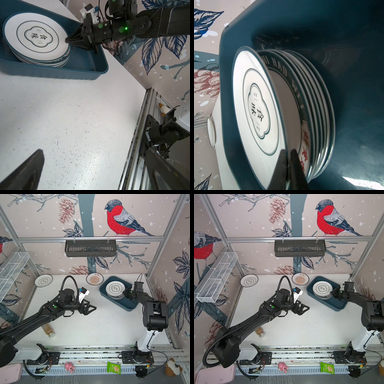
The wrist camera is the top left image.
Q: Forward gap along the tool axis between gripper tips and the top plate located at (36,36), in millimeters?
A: 319 millimeters along the approach axis.
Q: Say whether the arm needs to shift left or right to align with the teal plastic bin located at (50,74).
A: I'd say left.
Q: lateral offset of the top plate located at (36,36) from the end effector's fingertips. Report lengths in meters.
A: My estimate is 0.178 meters left.
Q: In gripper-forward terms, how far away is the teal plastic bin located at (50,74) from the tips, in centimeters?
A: 25.1 centimeters forward.
